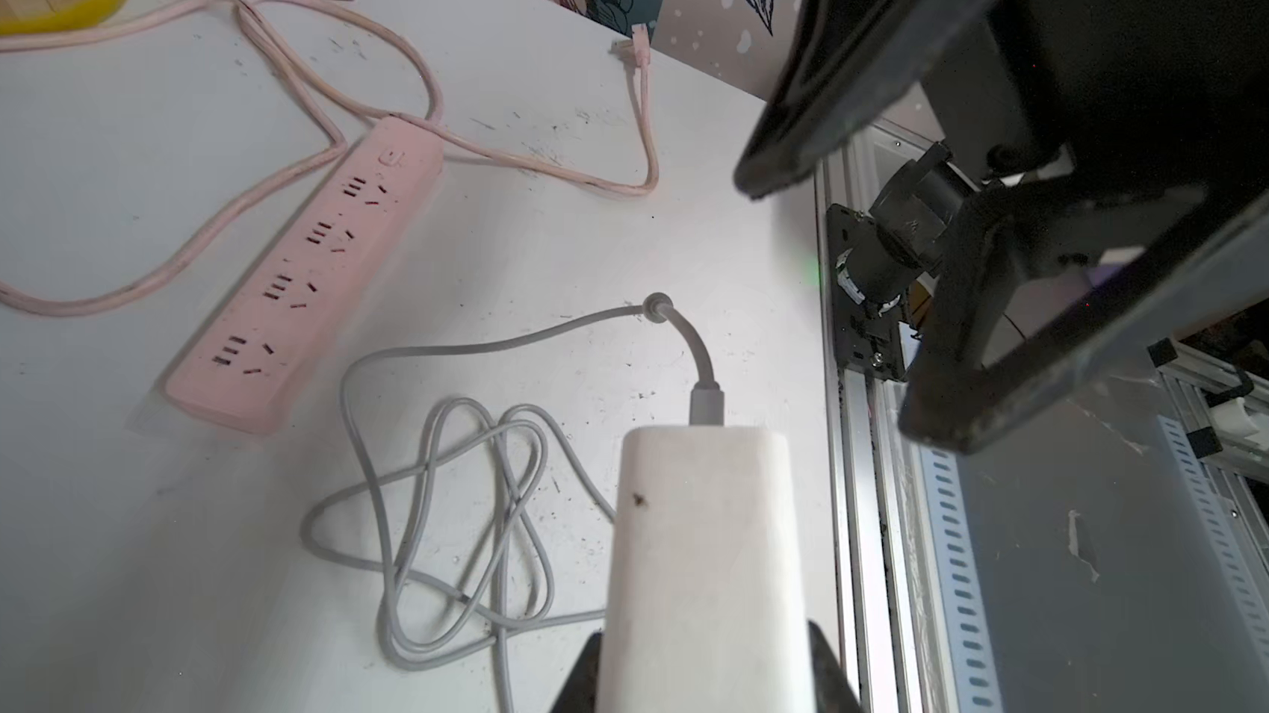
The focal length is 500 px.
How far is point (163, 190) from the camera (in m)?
0.317
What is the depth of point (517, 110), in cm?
46.2
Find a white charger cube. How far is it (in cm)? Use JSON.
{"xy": [706, 681], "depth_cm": 6.7}
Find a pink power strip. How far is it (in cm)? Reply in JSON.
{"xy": [239, 379], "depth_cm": 26.1}
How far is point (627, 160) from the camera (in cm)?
48.7
